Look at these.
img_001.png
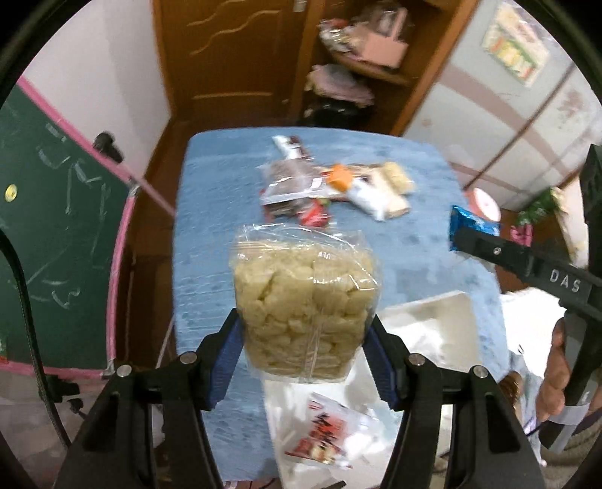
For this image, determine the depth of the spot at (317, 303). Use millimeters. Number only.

99

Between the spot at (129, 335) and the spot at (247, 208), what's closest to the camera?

spot at (247, 208)

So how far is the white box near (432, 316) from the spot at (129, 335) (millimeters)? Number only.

1147

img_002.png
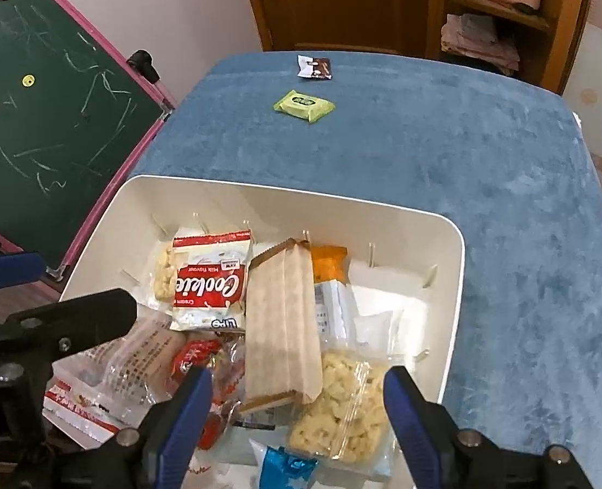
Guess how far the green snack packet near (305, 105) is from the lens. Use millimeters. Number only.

428

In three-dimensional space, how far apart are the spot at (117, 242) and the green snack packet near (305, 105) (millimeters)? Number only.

295

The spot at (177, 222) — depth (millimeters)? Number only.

352

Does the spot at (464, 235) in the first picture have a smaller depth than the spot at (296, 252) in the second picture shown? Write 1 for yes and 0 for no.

1

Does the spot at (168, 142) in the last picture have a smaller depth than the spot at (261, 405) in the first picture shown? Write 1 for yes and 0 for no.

0

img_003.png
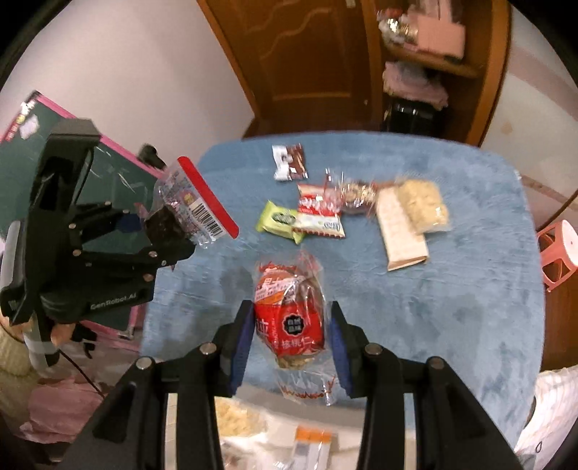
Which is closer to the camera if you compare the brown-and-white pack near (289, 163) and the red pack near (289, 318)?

red pack

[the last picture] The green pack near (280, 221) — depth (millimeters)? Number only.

316

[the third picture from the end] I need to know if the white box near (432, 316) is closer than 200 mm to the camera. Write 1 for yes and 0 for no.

0

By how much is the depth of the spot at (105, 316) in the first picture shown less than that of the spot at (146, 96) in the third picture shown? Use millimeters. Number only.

262

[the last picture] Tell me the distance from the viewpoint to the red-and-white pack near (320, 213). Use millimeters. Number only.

299

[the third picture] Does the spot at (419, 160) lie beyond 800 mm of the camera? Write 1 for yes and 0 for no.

0

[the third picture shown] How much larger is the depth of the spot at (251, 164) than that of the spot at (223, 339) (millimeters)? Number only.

309

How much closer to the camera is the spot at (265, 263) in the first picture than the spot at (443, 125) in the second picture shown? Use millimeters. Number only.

294

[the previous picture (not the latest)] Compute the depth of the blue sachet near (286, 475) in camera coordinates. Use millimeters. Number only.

179

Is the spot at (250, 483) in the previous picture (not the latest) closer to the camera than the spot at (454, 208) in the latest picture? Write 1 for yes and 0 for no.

1

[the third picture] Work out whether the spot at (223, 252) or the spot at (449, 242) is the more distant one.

spot at (223, 252)

